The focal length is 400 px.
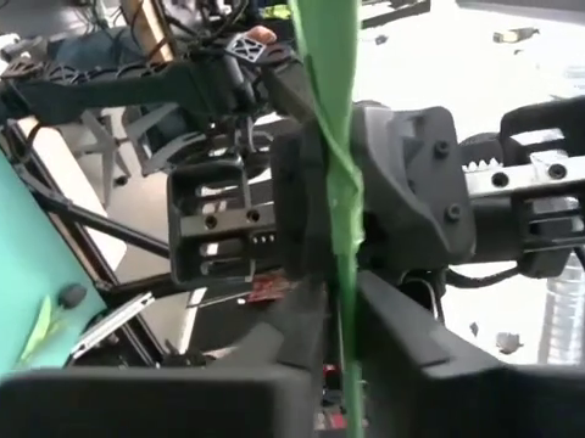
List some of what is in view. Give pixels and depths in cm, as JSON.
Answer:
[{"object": "thin green stem", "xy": [344, 274], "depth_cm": 9.3}]

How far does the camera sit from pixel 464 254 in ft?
0.427

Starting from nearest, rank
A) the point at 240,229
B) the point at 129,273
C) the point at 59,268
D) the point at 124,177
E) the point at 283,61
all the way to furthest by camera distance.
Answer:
the point at 240,229, the point at 283,61, the point at 59,268, the point at 129,273, the point at 124,177

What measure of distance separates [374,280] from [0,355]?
0.611 metres

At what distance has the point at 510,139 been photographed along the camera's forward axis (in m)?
0.150

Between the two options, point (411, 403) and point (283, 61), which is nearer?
point (411, 403)

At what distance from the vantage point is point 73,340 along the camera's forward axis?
0.654 m

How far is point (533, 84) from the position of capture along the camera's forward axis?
306.3cm

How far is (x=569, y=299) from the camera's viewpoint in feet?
9.470

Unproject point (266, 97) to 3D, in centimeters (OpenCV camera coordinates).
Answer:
(-2.9, -13.6, 44.4)

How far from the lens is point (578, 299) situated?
2863 mm

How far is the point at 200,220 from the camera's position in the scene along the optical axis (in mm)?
180

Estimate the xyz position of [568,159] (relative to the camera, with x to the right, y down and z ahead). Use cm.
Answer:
(10.0, -2.2, 13.9)

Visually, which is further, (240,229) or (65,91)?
(65,91)

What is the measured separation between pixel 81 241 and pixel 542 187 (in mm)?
761

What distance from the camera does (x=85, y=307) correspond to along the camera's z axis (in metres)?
0.700

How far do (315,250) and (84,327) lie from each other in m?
0.693
